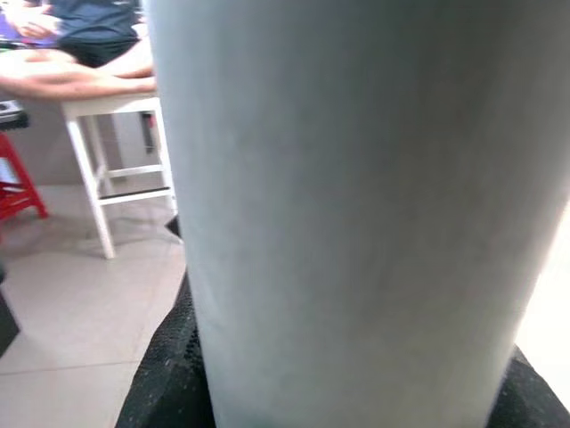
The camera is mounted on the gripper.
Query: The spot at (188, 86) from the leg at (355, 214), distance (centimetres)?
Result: 2.8 centimetres
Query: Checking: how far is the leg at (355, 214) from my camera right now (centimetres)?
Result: 4.7 centimetres
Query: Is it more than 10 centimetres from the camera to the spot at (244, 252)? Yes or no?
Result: no
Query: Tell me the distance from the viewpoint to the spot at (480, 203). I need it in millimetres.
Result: 46 millimetres
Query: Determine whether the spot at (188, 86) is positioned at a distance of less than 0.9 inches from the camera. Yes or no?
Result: no
